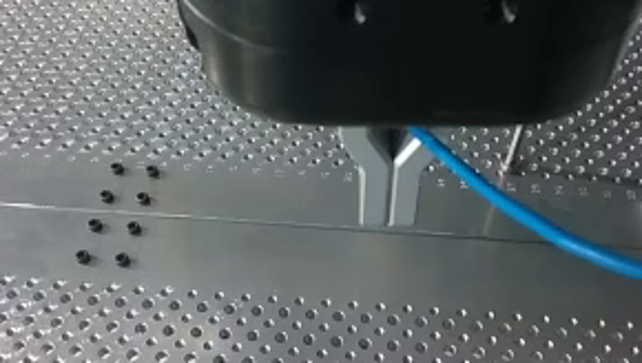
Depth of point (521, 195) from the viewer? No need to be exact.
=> 56 centimetres
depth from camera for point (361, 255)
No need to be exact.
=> 52 centimetres
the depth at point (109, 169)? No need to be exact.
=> 58 centimetres
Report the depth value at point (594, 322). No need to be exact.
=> 49 centimetres
